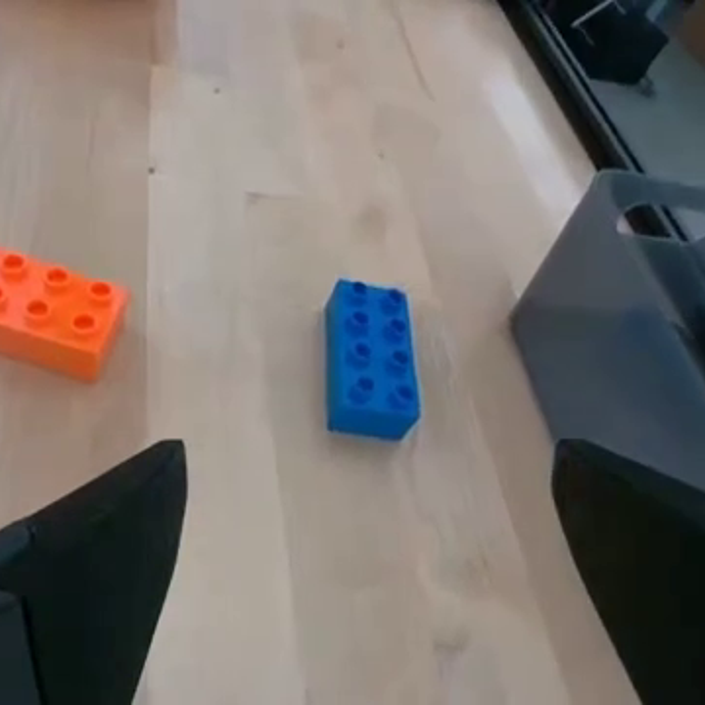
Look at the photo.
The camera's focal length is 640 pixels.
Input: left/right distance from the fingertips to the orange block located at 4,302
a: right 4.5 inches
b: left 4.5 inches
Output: b
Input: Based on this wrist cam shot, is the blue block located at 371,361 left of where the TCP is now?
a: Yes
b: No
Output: b
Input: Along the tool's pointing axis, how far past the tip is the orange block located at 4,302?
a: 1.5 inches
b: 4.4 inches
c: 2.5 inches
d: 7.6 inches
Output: b
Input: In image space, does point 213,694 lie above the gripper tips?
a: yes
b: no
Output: b
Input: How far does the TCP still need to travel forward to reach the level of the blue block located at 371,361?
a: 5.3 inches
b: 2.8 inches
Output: a
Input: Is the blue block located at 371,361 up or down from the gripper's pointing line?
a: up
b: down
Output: b
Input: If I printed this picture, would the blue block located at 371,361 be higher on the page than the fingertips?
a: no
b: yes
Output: b
